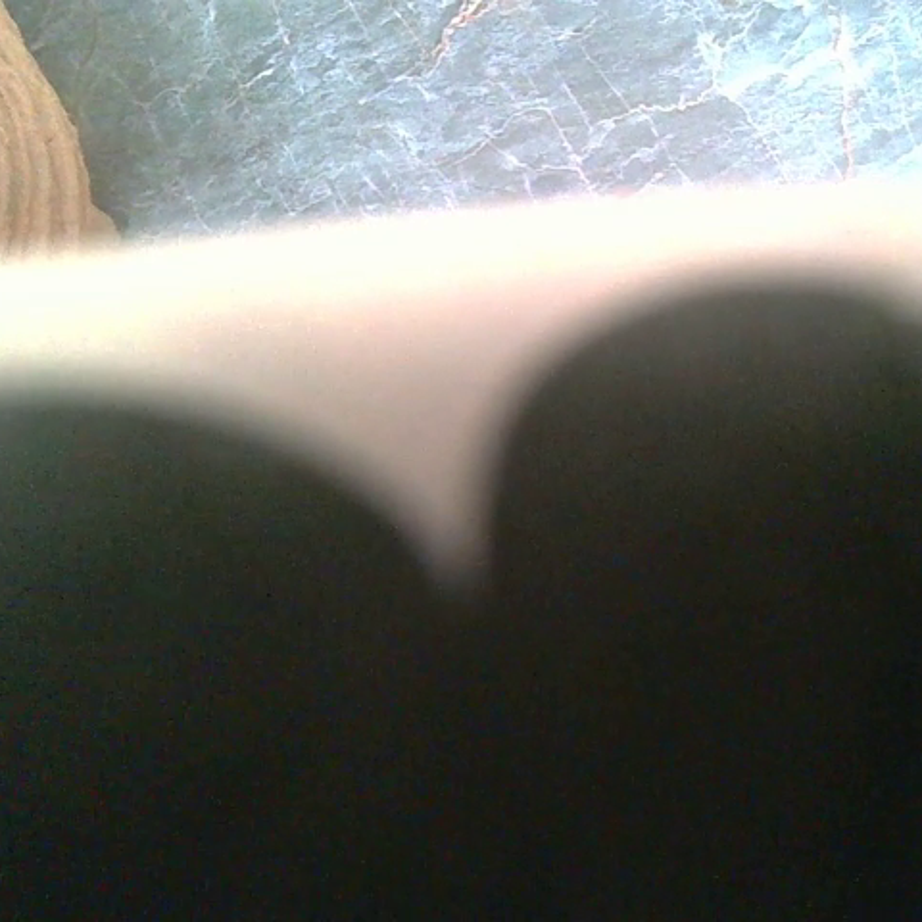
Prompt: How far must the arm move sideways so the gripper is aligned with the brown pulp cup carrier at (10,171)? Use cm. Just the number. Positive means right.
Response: -9.9

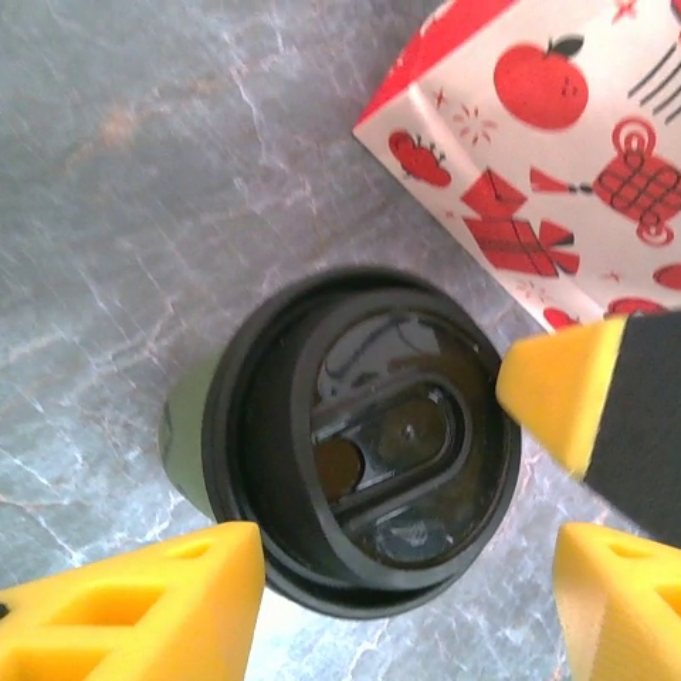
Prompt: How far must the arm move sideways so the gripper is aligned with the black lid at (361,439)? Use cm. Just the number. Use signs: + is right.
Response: -1.1

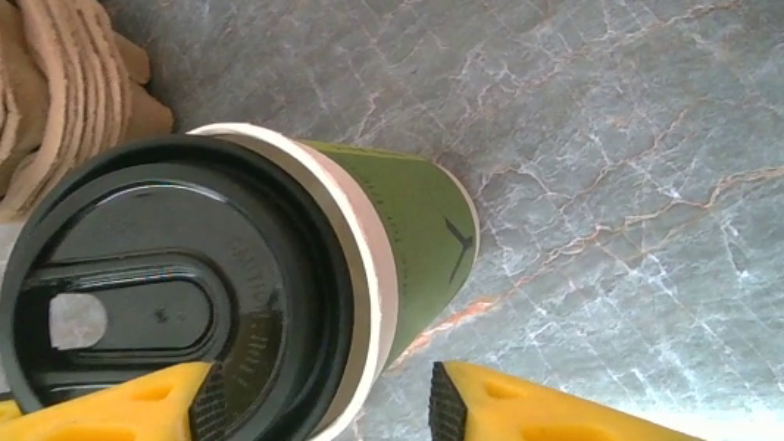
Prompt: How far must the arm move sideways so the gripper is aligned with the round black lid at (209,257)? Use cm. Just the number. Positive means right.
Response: -2.5

